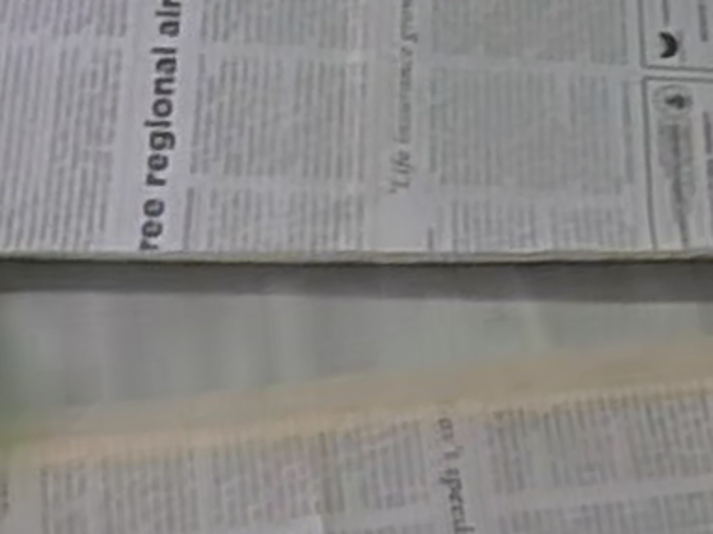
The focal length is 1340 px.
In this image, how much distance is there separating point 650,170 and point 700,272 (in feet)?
0.133

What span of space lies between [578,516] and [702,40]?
0.180m

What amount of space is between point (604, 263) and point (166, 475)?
0.161 metres

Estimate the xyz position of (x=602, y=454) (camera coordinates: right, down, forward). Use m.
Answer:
(0.080, 0.060, 0.437)

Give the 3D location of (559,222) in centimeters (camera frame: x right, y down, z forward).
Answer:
(7.0, -1.6, 46.0)

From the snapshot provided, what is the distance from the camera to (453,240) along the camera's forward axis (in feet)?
1.495

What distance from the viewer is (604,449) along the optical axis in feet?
1.436

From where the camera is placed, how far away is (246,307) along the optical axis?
445 millimetres

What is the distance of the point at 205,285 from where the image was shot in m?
0.447

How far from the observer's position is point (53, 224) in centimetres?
45.5

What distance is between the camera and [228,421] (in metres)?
0.436

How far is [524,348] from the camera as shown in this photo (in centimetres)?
44.9

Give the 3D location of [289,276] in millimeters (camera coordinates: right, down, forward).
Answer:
(-22, 3, 449)

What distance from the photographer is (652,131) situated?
0.473m

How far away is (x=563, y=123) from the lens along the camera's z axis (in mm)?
473

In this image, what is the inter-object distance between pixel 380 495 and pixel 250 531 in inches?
1.66
